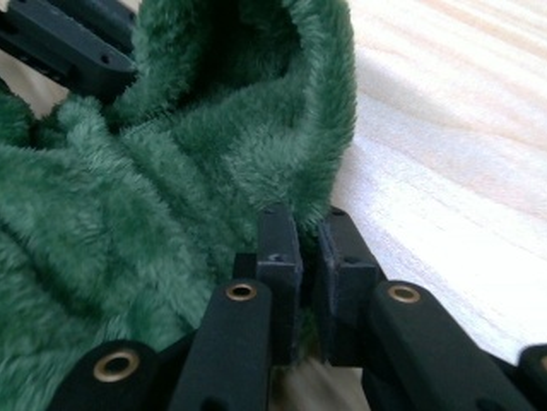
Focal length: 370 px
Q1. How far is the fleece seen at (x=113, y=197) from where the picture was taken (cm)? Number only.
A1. 9.5

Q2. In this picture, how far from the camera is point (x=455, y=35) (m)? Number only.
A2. 0.144

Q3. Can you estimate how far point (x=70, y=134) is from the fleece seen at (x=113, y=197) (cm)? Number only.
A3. 3.2

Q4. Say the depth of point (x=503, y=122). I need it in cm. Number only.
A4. 12.6

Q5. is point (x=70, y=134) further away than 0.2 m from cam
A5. No

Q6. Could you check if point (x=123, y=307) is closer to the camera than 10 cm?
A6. Yes

